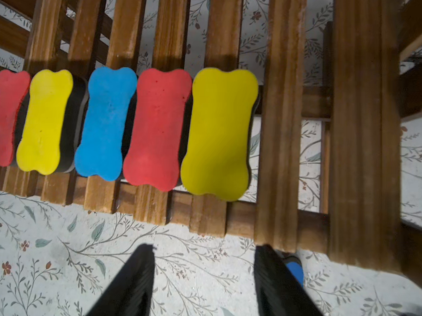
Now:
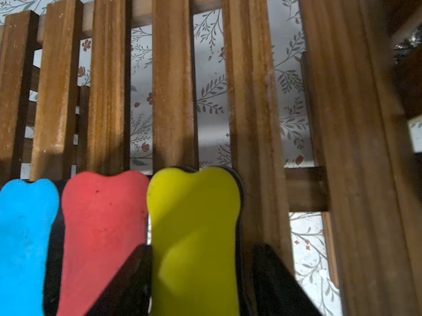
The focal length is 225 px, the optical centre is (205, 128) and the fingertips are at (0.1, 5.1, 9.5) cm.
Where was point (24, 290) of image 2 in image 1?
[108, 139]
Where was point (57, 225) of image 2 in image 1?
[134, 99]
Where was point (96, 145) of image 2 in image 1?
[160, 55]
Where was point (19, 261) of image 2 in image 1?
[104, 121]
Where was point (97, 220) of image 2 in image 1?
[154, 100]
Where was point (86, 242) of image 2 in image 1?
[145, 113]
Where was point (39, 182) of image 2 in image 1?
[122, 69]
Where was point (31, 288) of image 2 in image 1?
[113, 138]
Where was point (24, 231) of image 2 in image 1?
[109, 101]
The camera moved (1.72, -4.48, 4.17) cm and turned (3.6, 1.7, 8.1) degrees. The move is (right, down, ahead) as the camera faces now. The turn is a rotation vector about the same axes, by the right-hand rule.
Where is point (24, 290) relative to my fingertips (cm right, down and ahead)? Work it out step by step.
Same point in image 1: (108, 139)
Lens distortion: small
With the camera's turn undone = (108, 139) rotated by (-3.6, -1.7, -8.1) degrees = (103, 168)
Shift in y = 168 - 290 = -122 px
Pixels from centre = 168 - 128 = 40 px
Depth = (focal length × move down - pixels from centre × move ahead) / shift = (225 × (-4.48) - 40 × 4.17) / (-122) = (-1008 - 166.8) / (-122) = -1174.8 / (-122) = 9.6 cm
Right of the camera ≈ -7.7 cm
Down from the camera ≈ 6.6 cm
From the fingertips = (right, down, depth) - fingertips = (-7.7, 6.6, 9.6) - (0.1, 5.1, 9.5) = (-7.8, 1.5, 0.1) cm
Between the fingers? no
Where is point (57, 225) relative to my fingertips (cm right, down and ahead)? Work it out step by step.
Same point in image 1: (134, 99)
Lens distortion: small, but non-square pixels can throw off triangulation
Depth by eye ≈ 10.8 cm
Right of the camera ≈ -7.1 cm
Down from the camera ≈ 4.4 cm
From the fingertips = (right, down, depth) - fingertips = (-7.1, 4.4, 10.8) - (0.1, 5.1, 9.5) = (-7.2, -0.7, 1.3) cm
Between the fingers? no
